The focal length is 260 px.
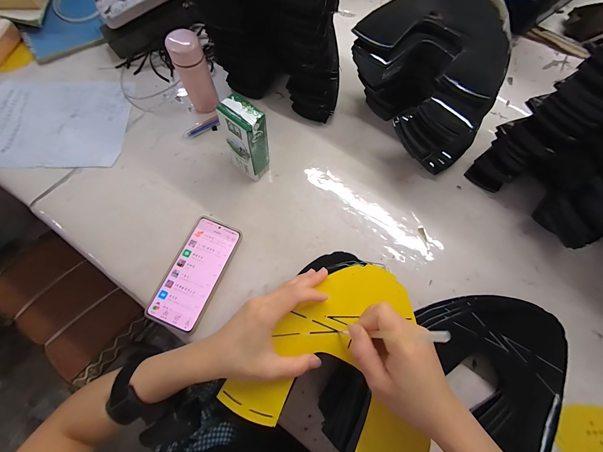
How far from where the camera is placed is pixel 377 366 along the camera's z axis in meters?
0.21

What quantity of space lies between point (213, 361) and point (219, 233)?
0.20 m

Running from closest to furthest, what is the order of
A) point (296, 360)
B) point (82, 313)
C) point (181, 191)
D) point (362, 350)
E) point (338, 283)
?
point (362, 350) < point (296, 360) < point (338, 283) < point (181, 191) < point (82, 313)

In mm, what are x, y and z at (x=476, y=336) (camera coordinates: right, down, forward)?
(237, 150, 346)

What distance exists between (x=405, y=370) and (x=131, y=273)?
390 mm

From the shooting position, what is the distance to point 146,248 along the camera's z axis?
1.313 feet

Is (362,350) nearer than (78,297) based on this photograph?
Yes

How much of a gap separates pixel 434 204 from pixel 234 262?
0.35 meters

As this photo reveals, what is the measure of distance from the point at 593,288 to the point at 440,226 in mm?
246

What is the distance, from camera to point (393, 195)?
0.45 metres

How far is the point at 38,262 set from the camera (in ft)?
1.92

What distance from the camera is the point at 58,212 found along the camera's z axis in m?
0.42

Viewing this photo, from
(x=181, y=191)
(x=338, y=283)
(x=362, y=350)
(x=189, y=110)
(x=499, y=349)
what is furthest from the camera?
(x=189, y=110)

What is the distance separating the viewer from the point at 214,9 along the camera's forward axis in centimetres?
38.9

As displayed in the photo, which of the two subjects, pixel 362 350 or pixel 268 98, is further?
pixel 268 98

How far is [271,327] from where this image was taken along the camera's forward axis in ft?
0.79

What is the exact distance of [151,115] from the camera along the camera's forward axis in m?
0.48

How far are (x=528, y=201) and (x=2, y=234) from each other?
130.8 centimetres

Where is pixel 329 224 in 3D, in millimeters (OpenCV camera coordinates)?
(48, -2, 424)

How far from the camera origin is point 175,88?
489mm

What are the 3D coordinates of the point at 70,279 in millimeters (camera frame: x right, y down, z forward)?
(-528, 123, 587)

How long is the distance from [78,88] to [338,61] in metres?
0.50

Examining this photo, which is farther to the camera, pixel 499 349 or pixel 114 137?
pixel 114 137
